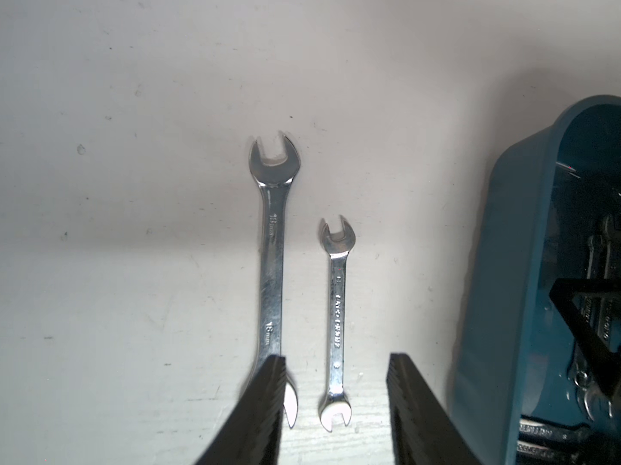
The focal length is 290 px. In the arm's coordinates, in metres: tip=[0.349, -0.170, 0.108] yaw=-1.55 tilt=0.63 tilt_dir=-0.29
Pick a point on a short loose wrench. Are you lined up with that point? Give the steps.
Short loose wrench: pixel (338, 306)
Spot straight below the gripper: (307, 305)
Offset right in the image ≈ 0.020 m
Offset up in the image ≈ -0.001 m
Image right, in the arm's axes = (cos(yaw), sin(yaw)) = (cos(-1.55), sin(-1.55)) = (0.021, -1.000)
Image up, in the arm's axes = (-sin(yaw), cos(yaw)) = (1.000, 0.021)
Move = offset right · image right + offset up · image up = 0.020 · (0.021, -1.000) + (-0.001) · (1.000, 0.021) = (-0.001, -0.020) m
Goal = tip + move = (0.349, -0.170) + (-0.001, -0.020) = (0.348, -0.190) m
Distance to move = √((-0.001)² + (-0.020)²) = 0.02002 m
Lined up (within 0.02 m)? 0.02002 ≥ 0.02, so no
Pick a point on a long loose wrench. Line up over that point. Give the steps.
Long loose wrench: pixel (271, 262)
Spot straight below the gripper: (307, 305)
Offset right in the image ≈ -0.023 m
Offset up in the image ≈ 0.026 m
Image right, in the arm's axes = (cos(yaw), sin(yaw)) = (cos(-1.55), sin(-1.55)) = (0.021, -1.000)
Image up, in the arm's axes = (-sin(yaw), cos(yaw)) = (1.000, 0.021)
Move = offset right · image right + offset up · image up = -0.023 · (0.021, -1.000) + 0.026 · (1.000, 0.021) = (0.026, 0.024) m
Goal = tip + move = (0.349, -0.170) + (0.026, 0.024) = (0.375, -0.146) m
Distance to move = √(0.026² + 0.024²) = 0.035 m
Lined up to begin with (within 0.02 m)? 0.035 ≥ 0.02, so no
